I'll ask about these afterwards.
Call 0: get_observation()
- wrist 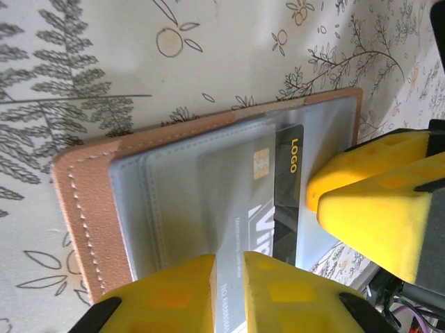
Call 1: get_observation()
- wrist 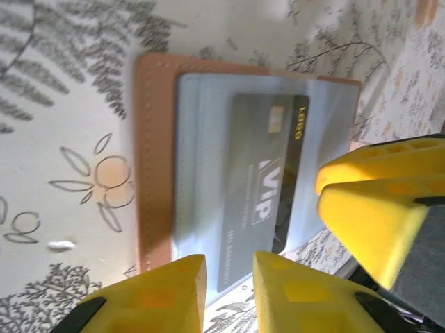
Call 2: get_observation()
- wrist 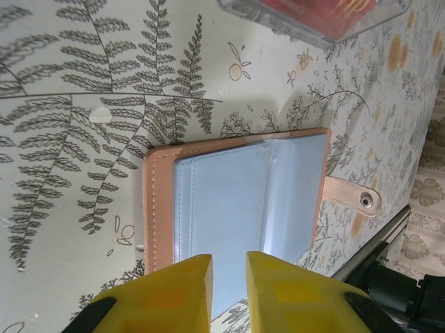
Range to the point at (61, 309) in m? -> 0.097 m.
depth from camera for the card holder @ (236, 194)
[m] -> 0.137 m.
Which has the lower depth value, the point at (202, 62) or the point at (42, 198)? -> The point at (42, 198).
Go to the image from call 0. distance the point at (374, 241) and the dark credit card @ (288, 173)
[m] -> 0.042 m.
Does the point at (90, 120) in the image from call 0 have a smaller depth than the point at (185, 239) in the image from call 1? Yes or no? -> Yes.
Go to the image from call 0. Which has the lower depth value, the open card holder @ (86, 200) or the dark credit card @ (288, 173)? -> The open card holder.
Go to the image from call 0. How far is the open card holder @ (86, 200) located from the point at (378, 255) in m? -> 0.103 m.
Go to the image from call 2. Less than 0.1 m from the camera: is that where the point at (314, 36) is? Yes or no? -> No.
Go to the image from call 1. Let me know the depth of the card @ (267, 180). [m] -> 0.126 m.
